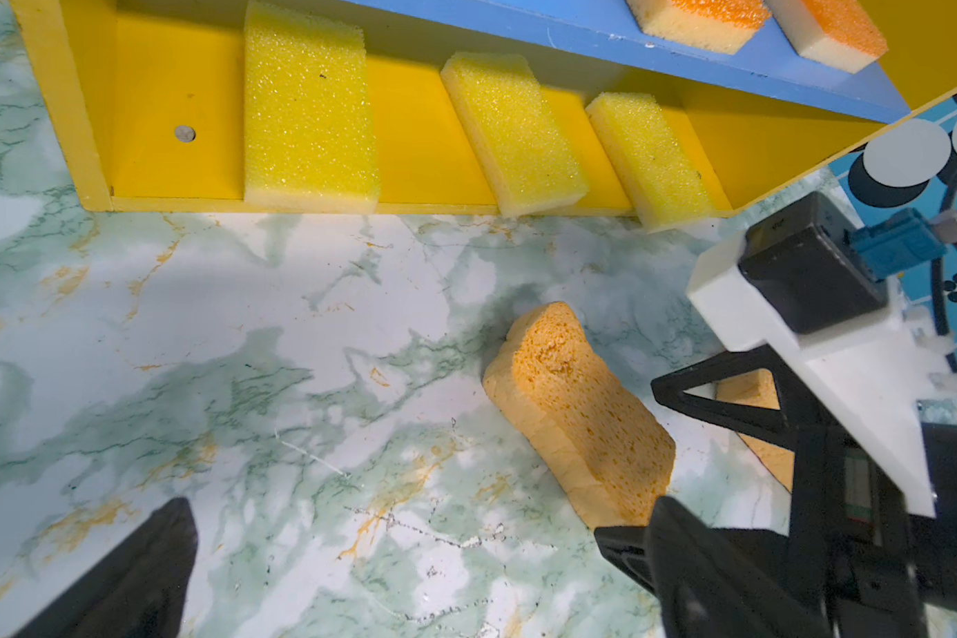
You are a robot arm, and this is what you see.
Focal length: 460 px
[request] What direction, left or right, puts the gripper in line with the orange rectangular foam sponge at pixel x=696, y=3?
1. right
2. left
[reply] 1
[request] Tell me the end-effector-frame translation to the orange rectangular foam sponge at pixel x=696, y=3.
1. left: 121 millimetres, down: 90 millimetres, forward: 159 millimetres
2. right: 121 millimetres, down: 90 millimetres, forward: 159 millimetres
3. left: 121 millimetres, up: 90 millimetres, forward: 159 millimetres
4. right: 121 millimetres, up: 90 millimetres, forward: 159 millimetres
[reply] 4
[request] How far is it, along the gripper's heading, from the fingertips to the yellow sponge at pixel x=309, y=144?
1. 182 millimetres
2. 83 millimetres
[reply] 1
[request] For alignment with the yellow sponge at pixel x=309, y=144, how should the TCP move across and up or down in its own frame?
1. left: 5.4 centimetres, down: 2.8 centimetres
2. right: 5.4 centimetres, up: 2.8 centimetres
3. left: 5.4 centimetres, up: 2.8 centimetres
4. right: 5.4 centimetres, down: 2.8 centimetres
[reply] 3
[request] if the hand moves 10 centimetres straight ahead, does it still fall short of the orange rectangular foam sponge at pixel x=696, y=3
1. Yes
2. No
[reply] 1
